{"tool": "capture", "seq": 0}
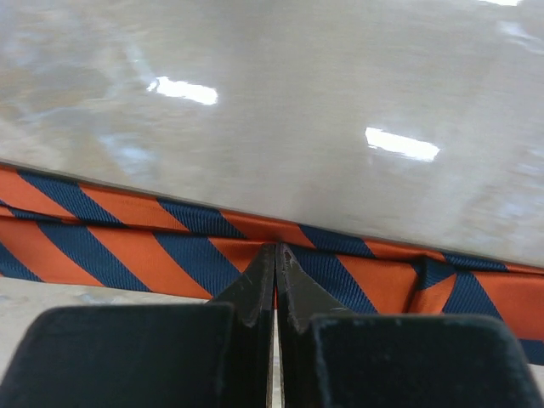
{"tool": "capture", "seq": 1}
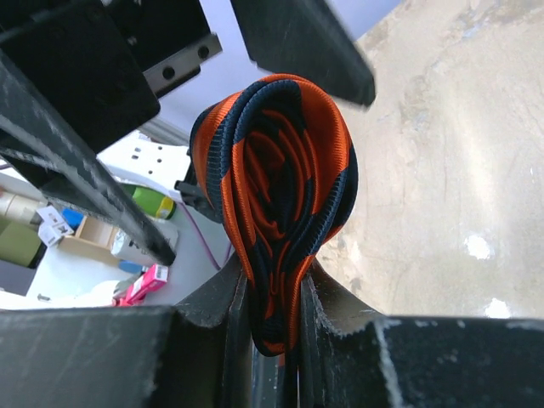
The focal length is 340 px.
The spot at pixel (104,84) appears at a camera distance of 5 inches.
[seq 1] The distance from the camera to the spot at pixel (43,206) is 77 inches.
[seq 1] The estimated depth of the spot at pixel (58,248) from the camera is 76 inches.
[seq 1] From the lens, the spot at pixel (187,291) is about 25 inches away.
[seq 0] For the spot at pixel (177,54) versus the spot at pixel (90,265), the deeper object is the spot at pixel (90,265).
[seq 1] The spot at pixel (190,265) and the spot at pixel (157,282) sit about 4 inches from each other.
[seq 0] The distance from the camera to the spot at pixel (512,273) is 6 inches.
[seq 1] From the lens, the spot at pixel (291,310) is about 4 inches away.
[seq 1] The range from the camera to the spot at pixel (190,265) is 26 inches.
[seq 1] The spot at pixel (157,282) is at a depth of 28 inches.
